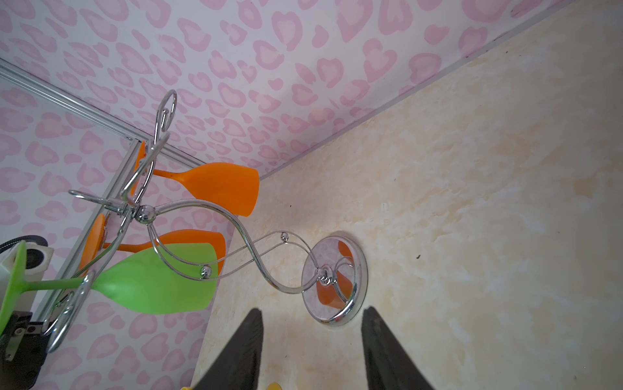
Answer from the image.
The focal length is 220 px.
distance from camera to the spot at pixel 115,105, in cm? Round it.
67 centimetres
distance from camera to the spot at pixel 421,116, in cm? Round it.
40 centimetres
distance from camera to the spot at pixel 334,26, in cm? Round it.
39 centimetres
